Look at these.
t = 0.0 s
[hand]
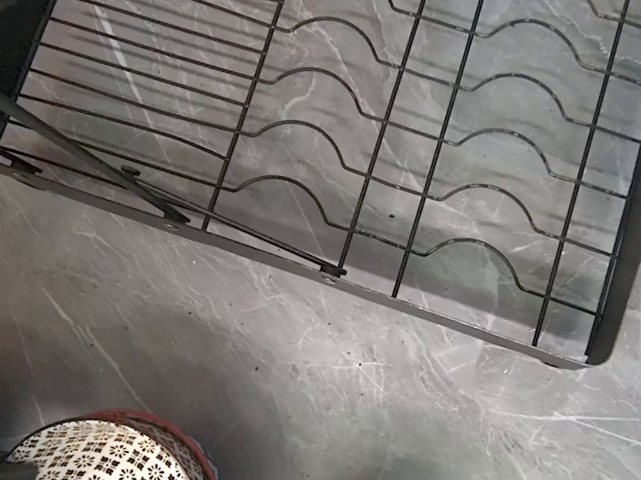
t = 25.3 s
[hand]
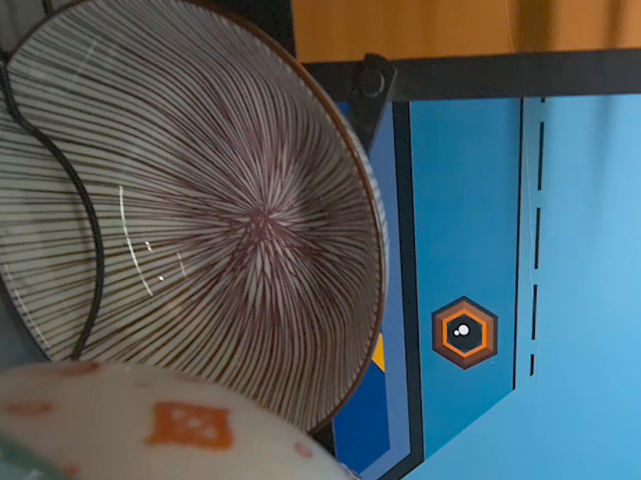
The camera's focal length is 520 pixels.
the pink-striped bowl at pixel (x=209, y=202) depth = 19.1 centimeters
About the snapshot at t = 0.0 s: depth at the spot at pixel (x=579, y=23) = 34.3 centimeters
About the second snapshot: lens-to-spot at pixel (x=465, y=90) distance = 16.8 centimeters
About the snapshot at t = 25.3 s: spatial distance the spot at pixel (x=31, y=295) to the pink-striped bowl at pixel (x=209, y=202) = 5.6 centimeters
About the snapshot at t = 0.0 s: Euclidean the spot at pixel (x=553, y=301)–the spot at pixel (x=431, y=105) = 14.8 centimeters
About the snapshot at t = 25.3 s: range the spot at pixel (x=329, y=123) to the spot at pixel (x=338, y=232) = 4.2 centimeters
